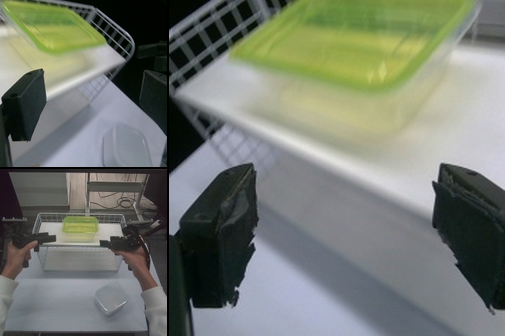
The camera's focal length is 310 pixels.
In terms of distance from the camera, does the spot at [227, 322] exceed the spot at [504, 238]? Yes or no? yes
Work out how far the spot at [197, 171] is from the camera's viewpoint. 55.1 cm
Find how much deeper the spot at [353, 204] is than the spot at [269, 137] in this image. 16.5 cm
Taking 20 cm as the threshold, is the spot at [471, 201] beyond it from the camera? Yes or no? no
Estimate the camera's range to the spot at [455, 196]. 9.3 cm
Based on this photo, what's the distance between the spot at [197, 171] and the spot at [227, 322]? 29.2 cm
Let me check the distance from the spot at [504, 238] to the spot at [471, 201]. 1.5 cm
